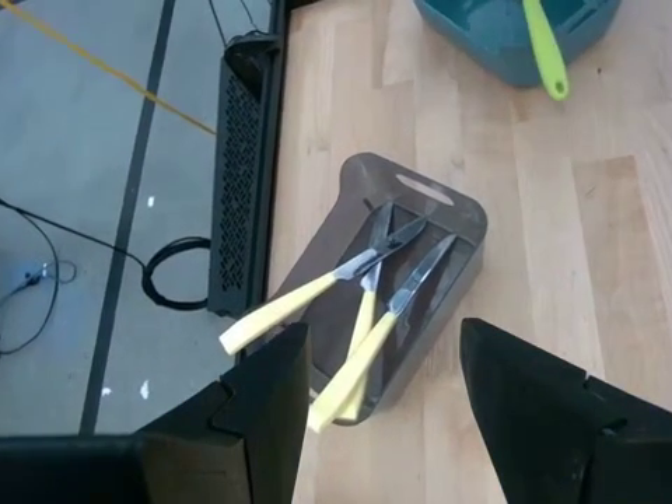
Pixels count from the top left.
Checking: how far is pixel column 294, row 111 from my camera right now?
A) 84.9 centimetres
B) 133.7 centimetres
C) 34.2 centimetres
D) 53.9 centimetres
D
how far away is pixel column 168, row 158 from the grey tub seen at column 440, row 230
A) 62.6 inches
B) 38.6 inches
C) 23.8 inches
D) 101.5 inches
A
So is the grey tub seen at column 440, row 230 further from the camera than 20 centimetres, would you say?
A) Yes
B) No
A
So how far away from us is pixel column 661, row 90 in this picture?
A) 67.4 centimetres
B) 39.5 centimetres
B
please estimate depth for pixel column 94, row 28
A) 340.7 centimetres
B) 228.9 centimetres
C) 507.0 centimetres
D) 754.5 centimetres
B
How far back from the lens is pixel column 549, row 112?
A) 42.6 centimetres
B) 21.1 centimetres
A
